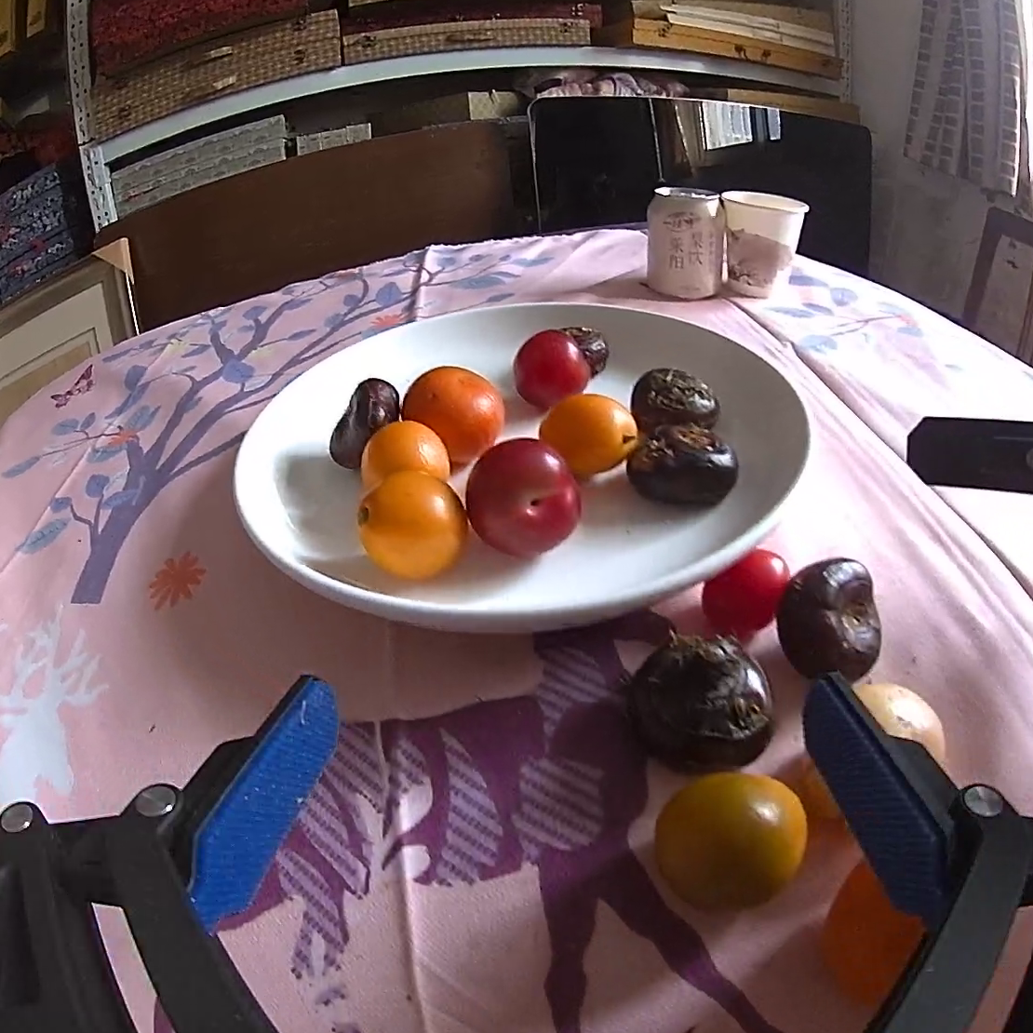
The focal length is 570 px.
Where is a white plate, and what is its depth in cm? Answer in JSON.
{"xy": [631, 550], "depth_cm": 21.0}
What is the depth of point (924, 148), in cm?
103.2
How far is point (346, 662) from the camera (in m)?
0.183
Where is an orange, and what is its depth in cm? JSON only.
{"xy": [414, 525], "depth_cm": 17.8}
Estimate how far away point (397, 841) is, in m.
0.136
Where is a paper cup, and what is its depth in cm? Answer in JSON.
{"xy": [765, 222], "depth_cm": 39.2}
